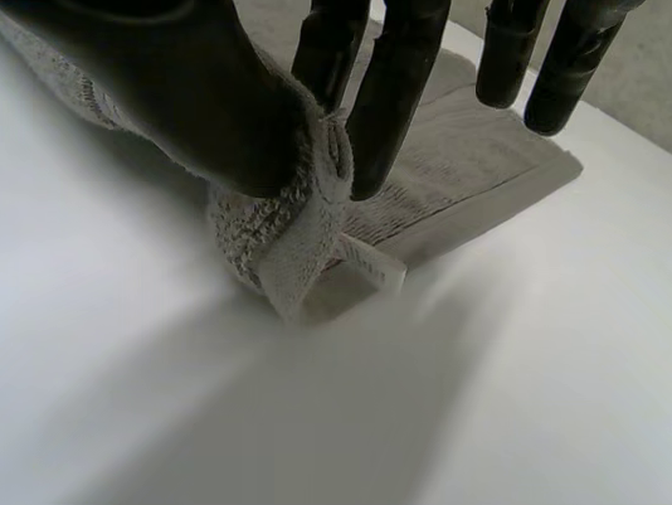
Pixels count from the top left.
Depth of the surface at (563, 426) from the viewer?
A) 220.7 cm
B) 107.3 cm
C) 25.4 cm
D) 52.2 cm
C)
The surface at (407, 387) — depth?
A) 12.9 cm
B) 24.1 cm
B)
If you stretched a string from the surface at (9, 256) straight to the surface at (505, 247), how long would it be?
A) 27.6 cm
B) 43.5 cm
A)
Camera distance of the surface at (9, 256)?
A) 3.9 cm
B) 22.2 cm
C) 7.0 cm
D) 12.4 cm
B)
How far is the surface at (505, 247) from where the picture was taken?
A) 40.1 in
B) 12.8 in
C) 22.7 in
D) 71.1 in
B)
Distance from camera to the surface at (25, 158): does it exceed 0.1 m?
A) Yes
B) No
A)
